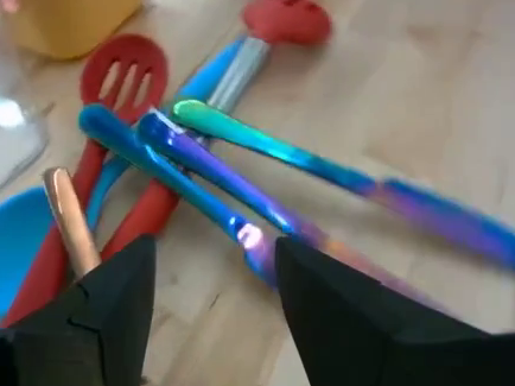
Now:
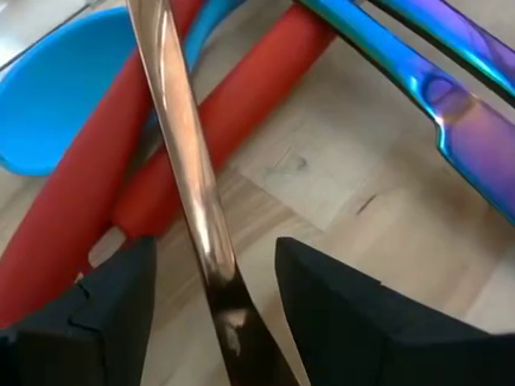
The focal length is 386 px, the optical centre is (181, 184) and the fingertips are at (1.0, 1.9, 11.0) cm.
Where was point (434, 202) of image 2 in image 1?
[252, 295]
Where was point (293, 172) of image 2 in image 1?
[169, 286]
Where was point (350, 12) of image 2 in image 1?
[188, 182]
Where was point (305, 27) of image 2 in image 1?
[161, 195]
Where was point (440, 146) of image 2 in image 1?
[245, 262]
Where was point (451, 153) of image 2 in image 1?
[250, 266]
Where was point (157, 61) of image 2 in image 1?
[68, 225]
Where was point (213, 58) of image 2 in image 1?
[105, 219]
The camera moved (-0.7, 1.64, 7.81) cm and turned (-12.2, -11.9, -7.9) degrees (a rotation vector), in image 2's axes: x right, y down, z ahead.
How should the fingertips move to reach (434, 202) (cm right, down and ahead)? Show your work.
Match in image 1: (252, 295)
Lens distortion: small
With the camera's turn undone = (252, 295) rotated by (12.2, 11.9, 7.9) degrees = (324, 228)
Parallax in x = 324 − 434 = -110 px
Pixels from centre = 324 − 181 = 143 px
Depth = (focal length × move right − pixels from centre × move ahead) ÷ parallax = (386 × (-0.7) − 143 × 7.81) ÷ (-110) = (-270.2 − 1116.83) ÷ (-110) = -1387.03 ÷ (-110) = 12.6 cm
Right of the camera = (x − centre x) × depth ÷ focal length = (434 − 181) × 12.6 ÷ 386 = 8.3 cm
Down from the camera = (y − centre y) × depth ÷ focal length = (202 − 184) × 12.6 ÷ 386 = 0.6 cm
From the fingertips = (right, down, depth) − fingertips = (8.3, 0.6, 12.6) − (1.0, 1.9, 11.0) = (7.3, -1.3, 1.6) cm
Between the fingers? no
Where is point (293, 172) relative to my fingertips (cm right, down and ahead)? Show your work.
Match in image 1: (169, 286)
Lens distortion: small
With the camera's turn undone = (169, 286) rotated by (12.2, 11.9, 7.9) degrees = (241, 205)
Parallax in x = 241 − 293 = -52 px
Pixels from centre = 241 − 181 = 60 px
Depth = (focal length × move right − pixels from centre × move ahead) ÷ parallax = (386 × (-0.7) − 60 × 7.81) ÷ (-52) = (-270.2 − 468.6) ÷ (-52) = -738.8 ÷ (-52) = 14.2 cm
Right of the camera = (x − centre x) × depth ÷ focal length = (293 − 181) × 14.2 ÷ 386 = 4.1 cm
Down from the camera = (y − centre y) × depth ÷ focal length = (172 − 184) × 14.2 ÷ 386 = -0.4 cm
From the fingertips = (right, down, depth) − fingertips = (4.1, -0.4, 14.2) − (1.0, 1.9, 11.0) = (3.1, -2.3, 3.2) cm
Between the fingers? no
